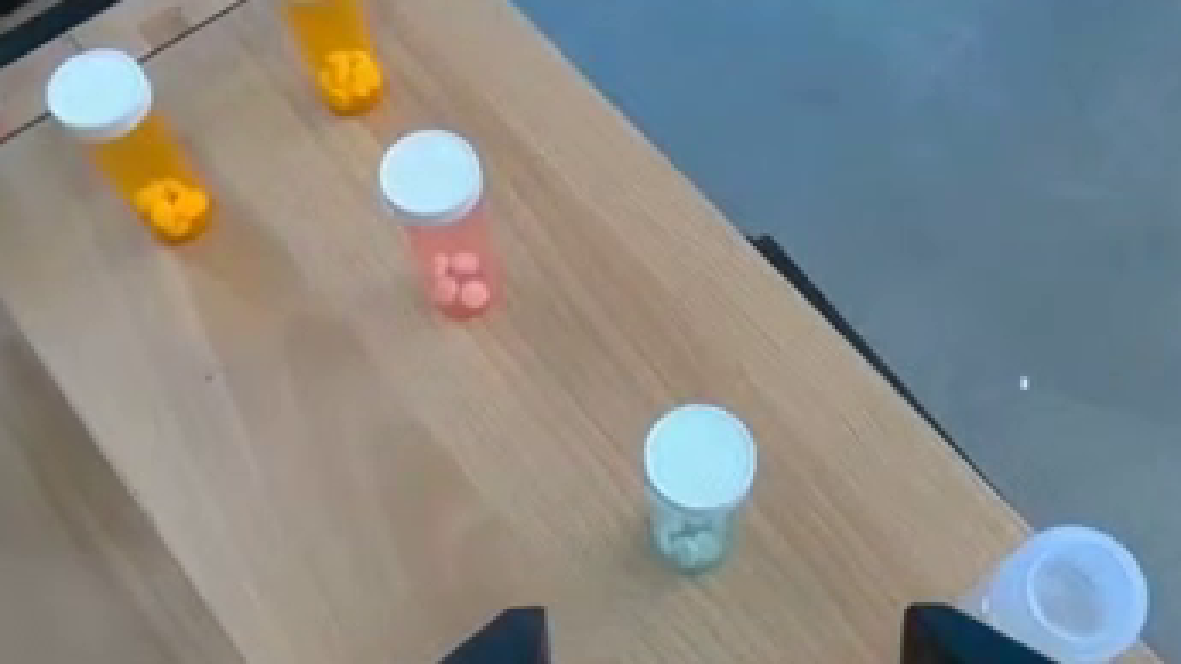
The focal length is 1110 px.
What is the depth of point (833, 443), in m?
0.327
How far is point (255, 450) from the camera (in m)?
0.325
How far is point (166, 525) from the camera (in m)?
0.318
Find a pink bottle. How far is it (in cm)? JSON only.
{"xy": [429, 166], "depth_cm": 29.0}
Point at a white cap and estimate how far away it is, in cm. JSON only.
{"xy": [94, 87], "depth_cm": 29.9}
